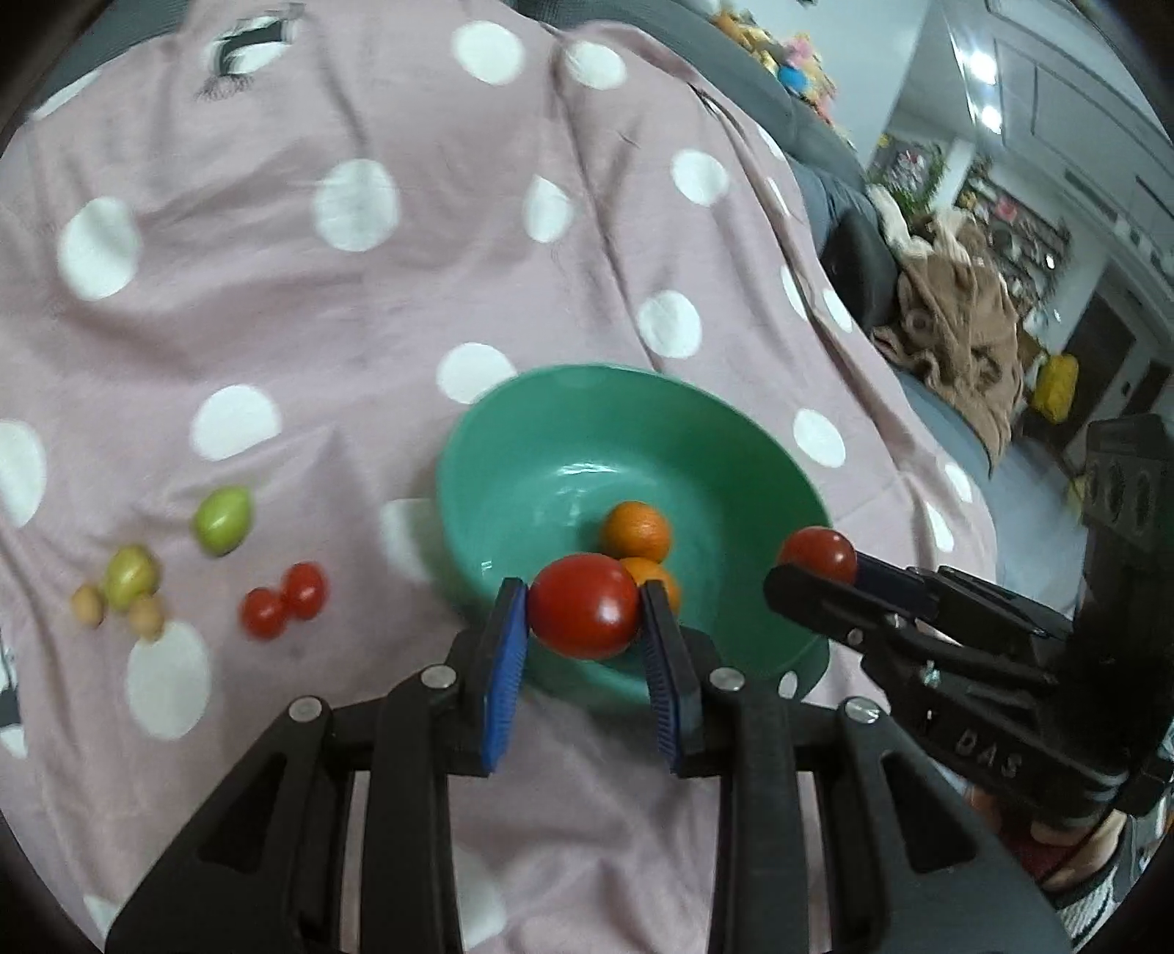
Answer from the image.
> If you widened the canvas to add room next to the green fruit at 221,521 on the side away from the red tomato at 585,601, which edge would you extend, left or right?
left
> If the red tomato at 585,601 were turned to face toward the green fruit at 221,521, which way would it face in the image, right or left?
left
